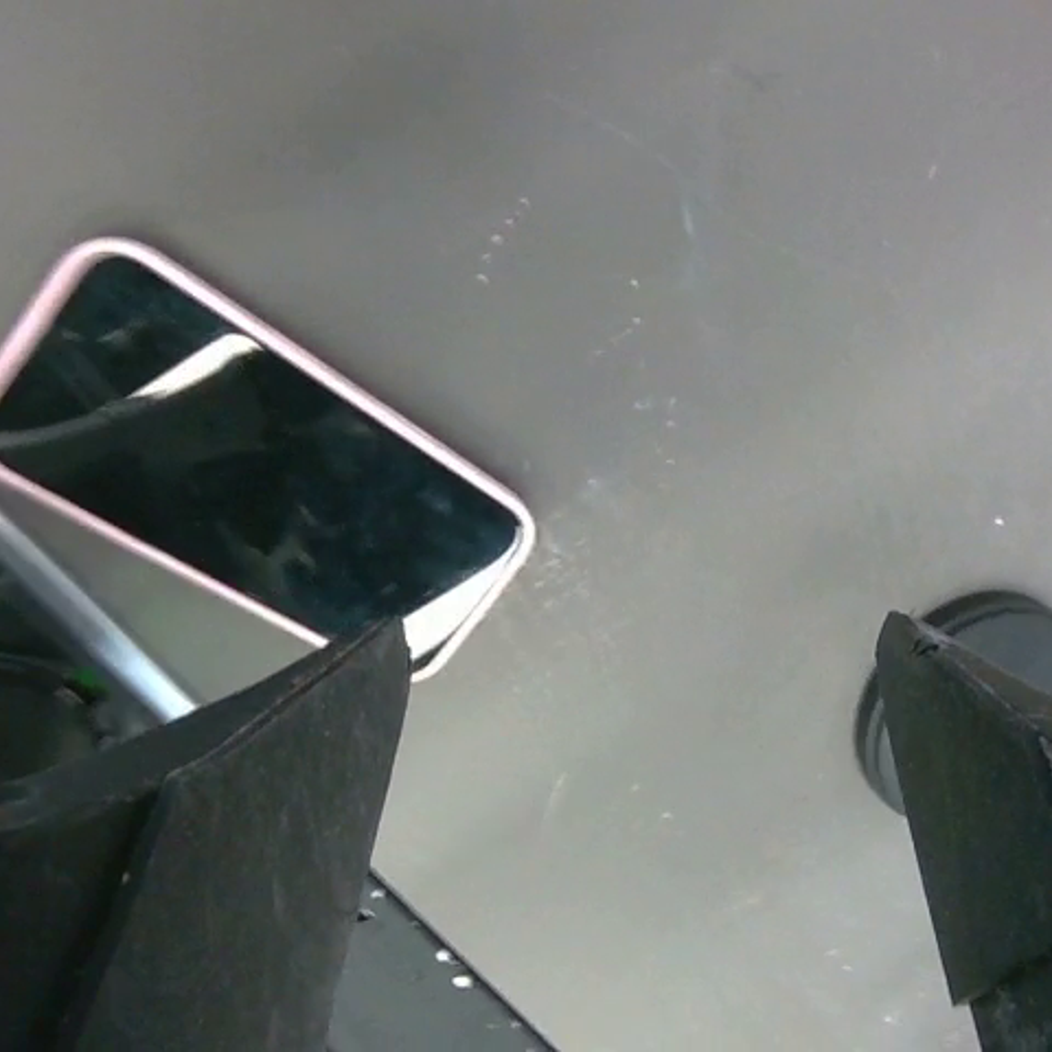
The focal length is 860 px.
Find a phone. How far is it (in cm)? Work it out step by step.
Location: (136, 404)
Edge pixels: (15, 326), (472, 625)
Span in the image = √((472 - 15)² + (625 - 326)²) = 546 px
Actual span ≈ 15.3 cm
Distance from the camera = focal length · actual span / span in the image = 860 · 15.3 / 546 = 24.1 cm
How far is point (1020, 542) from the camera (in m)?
0.363
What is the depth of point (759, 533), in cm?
32.4
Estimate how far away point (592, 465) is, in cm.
29.5
